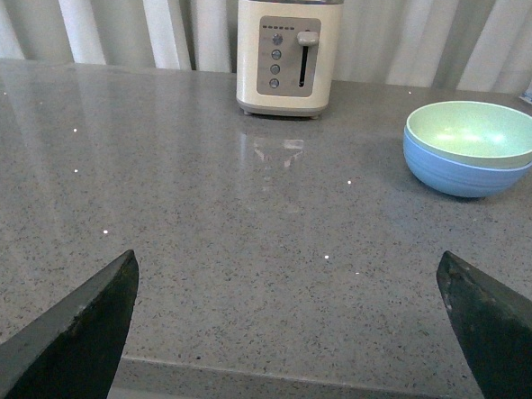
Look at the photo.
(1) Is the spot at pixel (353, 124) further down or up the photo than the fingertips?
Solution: Up.
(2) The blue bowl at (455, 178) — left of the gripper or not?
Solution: No.
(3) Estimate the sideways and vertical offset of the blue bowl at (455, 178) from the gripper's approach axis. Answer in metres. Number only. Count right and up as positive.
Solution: (0.208, -0.110)
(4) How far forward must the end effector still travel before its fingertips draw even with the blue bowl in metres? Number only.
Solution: 0.252
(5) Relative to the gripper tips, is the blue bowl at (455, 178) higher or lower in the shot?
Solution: Higher.
